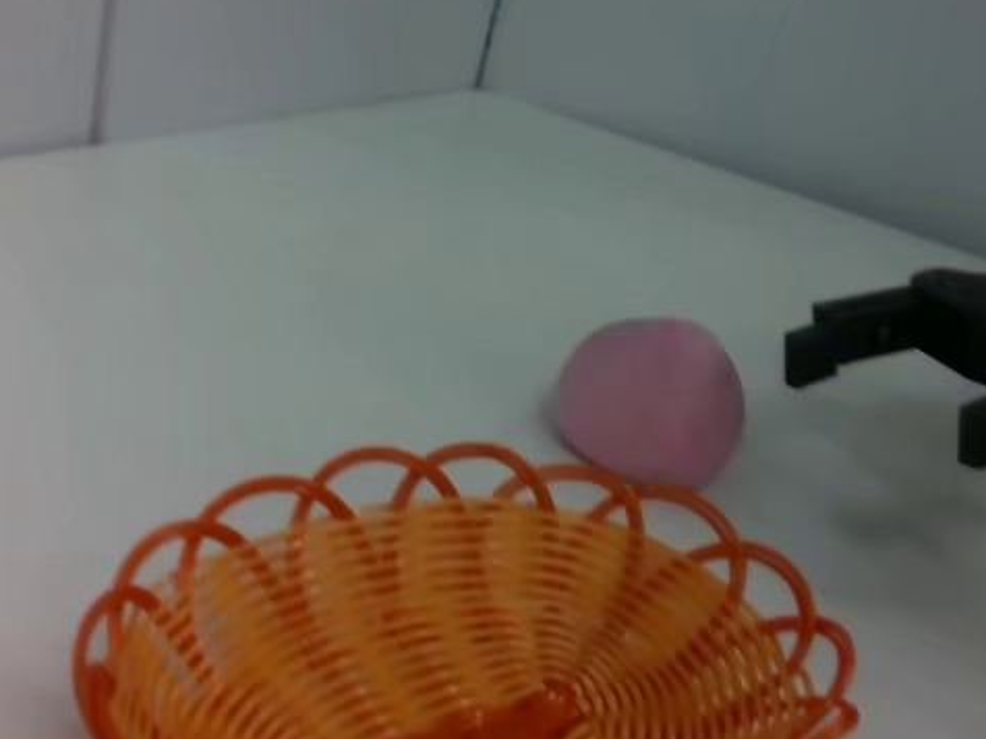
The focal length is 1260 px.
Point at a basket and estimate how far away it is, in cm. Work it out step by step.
Position in the image: (506, 651)
Opposite edges: (79, 629), (844, 629)
Size in the image = 844 - 79 = 765 px
True size ≈ 16.7 cm
Distance = focal length · true size / size in the image = 1260 · 16.7 / 765 = 27.5 cm
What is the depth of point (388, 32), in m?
0.76
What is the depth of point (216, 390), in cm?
40.5
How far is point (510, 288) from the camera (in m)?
0.55
